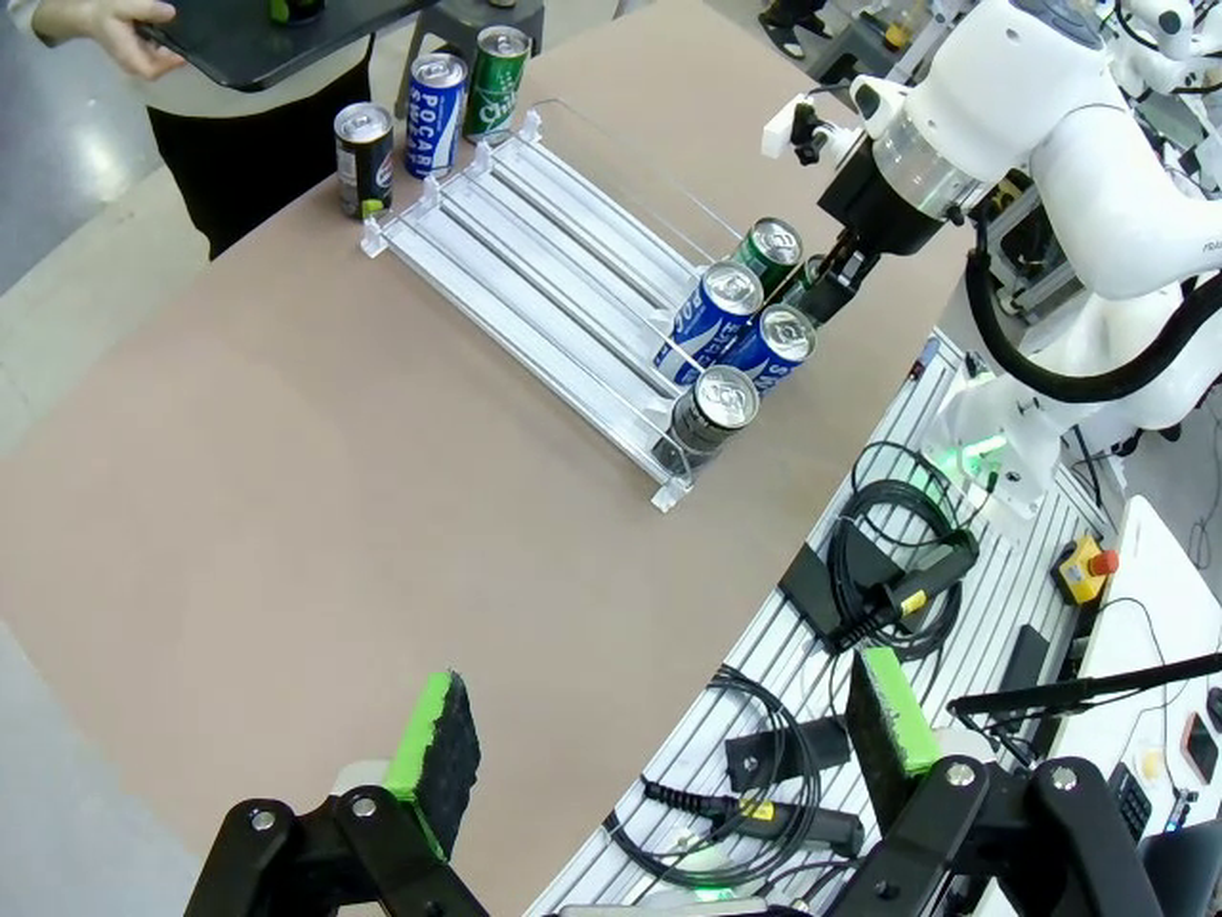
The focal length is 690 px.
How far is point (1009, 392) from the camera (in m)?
0.828
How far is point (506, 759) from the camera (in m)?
0.507
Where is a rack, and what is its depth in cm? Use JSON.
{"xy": [575, 272], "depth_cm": 65.8}
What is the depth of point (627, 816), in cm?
64.6
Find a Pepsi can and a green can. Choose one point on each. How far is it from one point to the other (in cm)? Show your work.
Pepsi can: pixel (440, 75), depth ≈ 54.2 cm
Green can: pixel (770, 249), depth ≈ 55.8 cm
Difference across the image ≈ 33.4 cm
Depth difference = 55.8 - 54.2 = 1.6 cm
Straight-line distance = √(difference across the image² + depth difference²) = √(33.4² + 1.6²) = 33.4 cm
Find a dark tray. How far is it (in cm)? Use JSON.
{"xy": [226, 39], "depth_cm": 44.2}
